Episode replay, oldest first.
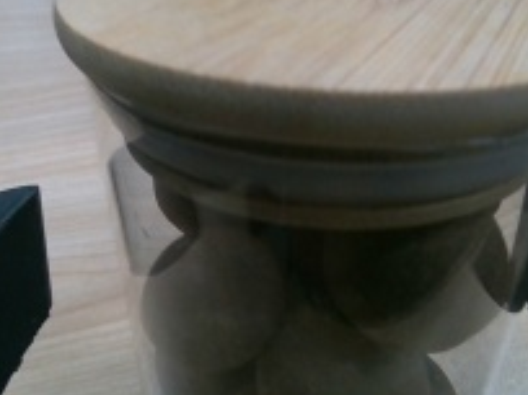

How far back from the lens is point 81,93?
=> 0.246 meters.
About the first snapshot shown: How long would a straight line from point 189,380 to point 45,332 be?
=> 0.067 meters.
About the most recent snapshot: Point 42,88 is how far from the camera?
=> 0.250 meters.
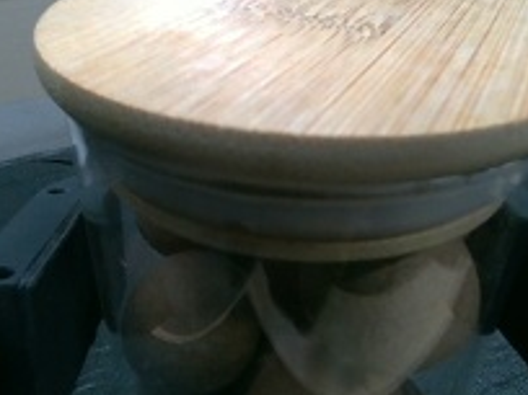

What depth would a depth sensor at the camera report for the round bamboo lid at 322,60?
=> 0.062 meters.
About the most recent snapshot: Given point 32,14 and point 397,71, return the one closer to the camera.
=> Point 397,71.
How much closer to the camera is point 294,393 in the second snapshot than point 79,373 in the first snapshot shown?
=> 0.059 meters.
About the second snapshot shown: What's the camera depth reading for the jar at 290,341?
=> 0.066 meters.
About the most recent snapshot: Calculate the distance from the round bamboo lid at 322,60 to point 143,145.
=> 0.023 meters.
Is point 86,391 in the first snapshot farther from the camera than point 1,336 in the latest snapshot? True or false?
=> True.
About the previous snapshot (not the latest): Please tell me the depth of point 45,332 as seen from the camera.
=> 0.137 meters.
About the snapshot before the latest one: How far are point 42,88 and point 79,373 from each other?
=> 0.163 meters.
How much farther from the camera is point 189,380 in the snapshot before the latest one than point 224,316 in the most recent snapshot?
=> 0.021 meters.
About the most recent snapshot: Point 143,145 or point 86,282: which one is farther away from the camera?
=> Point 86,282.
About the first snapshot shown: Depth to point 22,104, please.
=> 0.237 meters.
